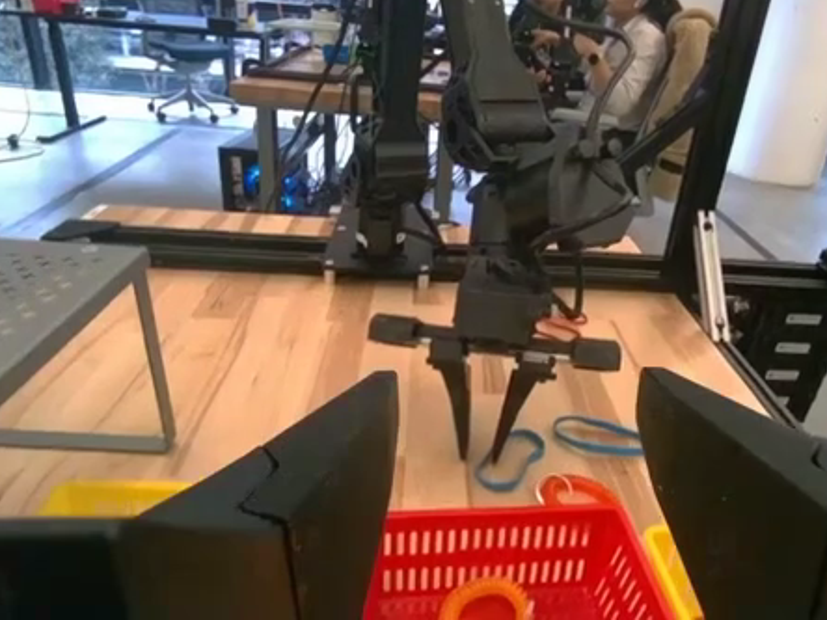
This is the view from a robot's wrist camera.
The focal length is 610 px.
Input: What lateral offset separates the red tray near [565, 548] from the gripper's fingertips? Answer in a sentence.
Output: Measured sideways from the fingers, the position of the red tray near [565, 548] is 4.3 centimetres right.
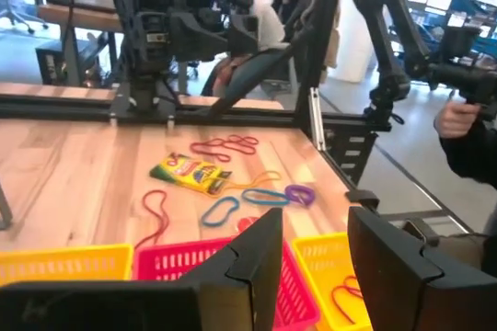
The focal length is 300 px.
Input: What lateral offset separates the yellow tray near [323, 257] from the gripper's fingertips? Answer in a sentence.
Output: Measured sideways from the fingers, the position of the yellow tray near [323, 257] is 2.8 centimetres right.
